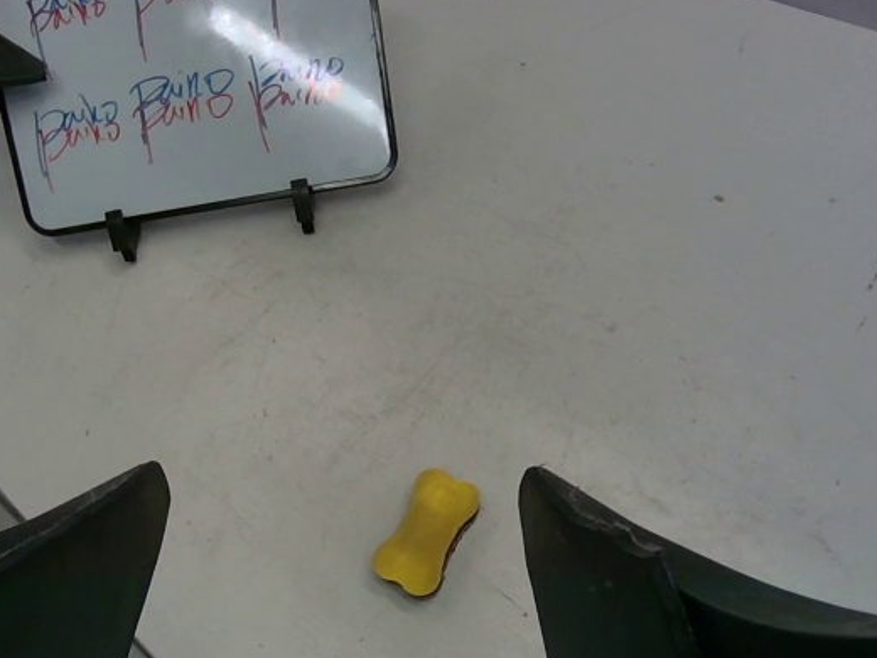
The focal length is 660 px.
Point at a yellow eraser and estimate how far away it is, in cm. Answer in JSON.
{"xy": [412, 557], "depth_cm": 37.4}
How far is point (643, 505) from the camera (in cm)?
38.6
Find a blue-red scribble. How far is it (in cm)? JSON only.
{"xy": [169, 100], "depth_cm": 49.5}
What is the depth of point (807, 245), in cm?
44.6
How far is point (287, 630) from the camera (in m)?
0.385
